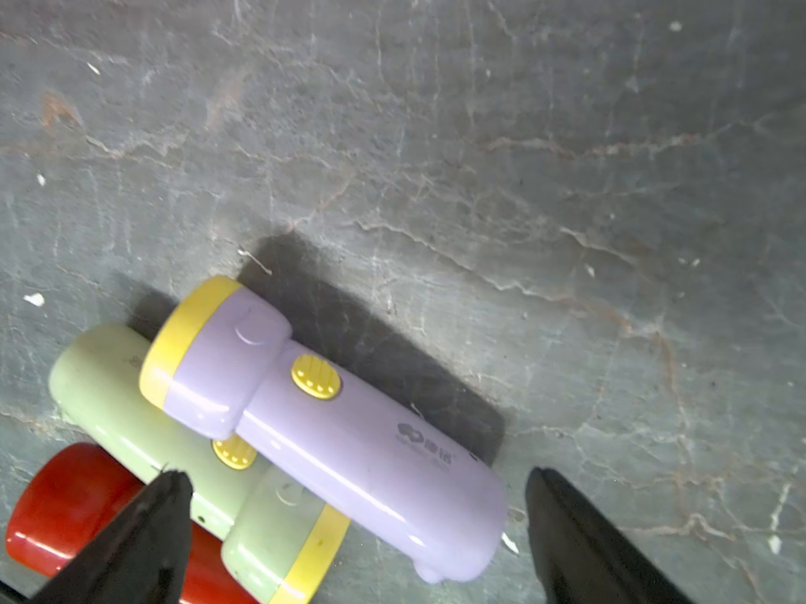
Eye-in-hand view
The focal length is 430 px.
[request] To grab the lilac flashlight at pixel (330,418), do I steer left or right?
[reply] left
